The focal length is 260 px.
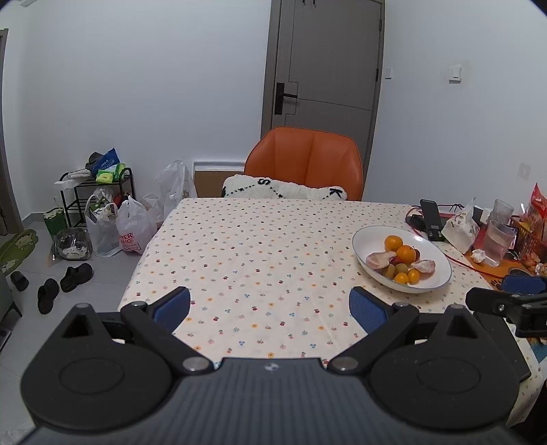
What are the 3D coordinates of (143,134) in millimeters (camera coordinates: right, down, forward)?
(-950, -707, 1627)

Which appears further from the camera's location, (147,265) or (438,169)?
(438,169)

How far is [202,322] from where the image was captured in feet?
1.021

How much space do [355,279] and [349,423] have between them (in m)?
0.397

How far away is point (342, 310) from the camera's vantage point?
349mm

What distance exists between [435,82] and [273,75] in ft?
3.505

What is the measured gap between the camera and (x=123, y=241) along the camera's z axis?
1.444m

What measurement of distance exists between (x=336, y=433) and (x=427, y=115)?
160.3 cm

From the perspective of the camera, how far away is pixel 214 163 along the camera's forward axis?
5.952 ft

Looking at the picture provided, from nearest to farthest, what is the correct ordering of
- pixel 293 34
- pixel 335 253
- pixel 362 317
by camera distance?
pixel 362 317 < pixel 335 253 < pixel 293 34

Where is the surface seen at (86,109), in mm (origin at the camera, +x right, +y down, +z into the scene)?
(-1447, -940, 1432)

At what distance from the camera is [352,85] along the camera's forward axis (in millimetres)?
1620

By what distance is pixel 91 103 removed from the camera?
1.425 metres

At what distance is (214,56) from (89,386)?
6.213 feet

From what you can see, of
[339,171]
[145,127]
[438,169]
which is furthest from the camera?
[145,127]

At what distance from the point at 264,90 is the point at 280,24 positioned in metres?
0.533

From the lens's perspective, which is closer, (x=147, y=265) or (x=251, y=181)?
(x=147, y=265)

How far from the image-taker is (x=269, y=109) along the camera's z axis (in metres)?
1.664

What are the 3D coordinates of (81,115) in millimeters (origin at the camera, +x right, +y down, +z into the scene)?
(-1499, -899, 1447)

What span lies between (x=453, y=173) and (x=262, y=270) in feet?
3.847

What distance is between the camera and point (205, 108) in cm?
161.7

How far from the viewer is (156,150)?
1708 millimetres
